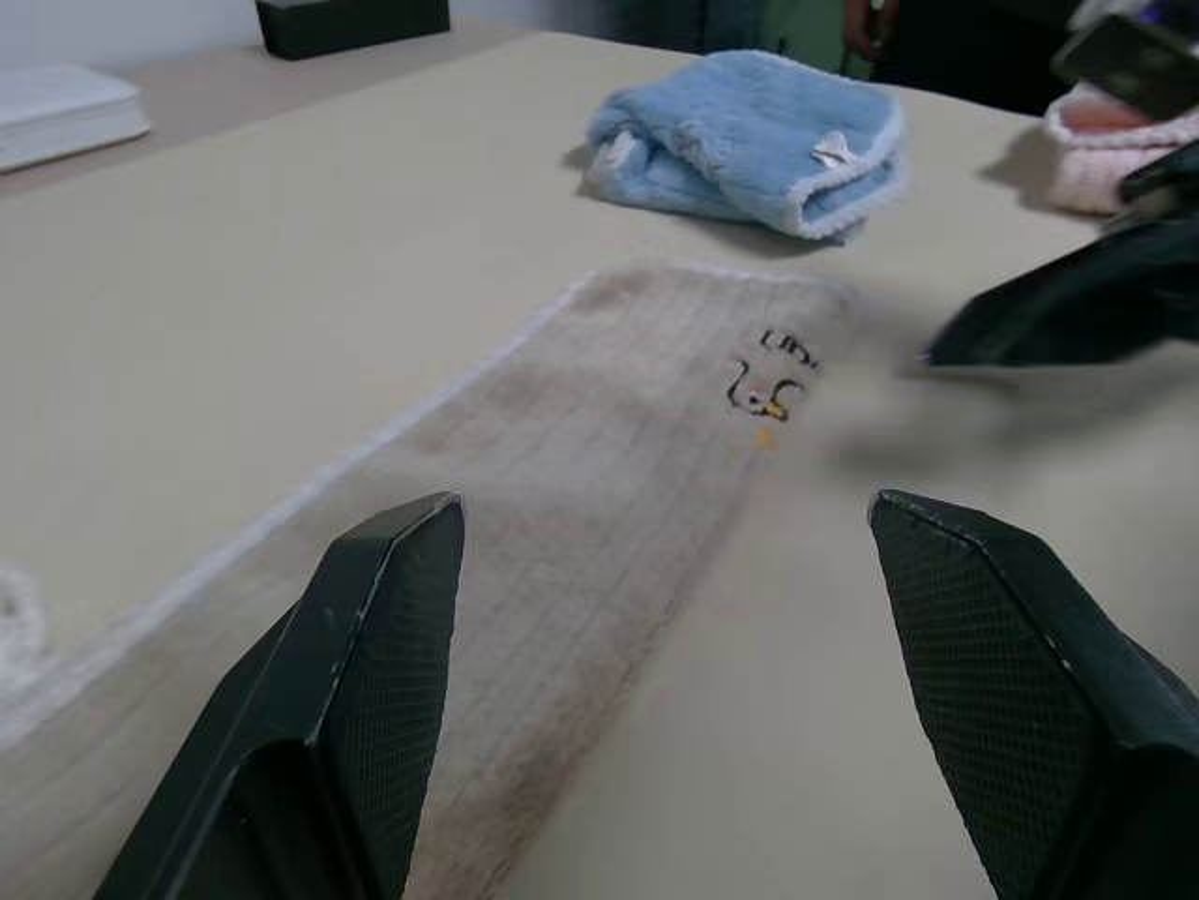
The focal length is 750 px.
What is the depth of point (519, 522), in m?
0.199
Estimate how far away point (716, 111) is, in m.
0.379
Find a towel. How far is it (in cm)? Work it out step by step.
Position in the image: (752, 135)
Edges: (599, 110), (905, 167)
Span in the image = √((905 − 599)² + (167 − 110)²) = 311 px
Actual span ≈ 16.3 cm
Distance from the camera = focal length × actual span / span in the image = 750 × 16.3 / 311 = 39.3 cm
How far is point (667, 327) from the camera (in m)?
0.282
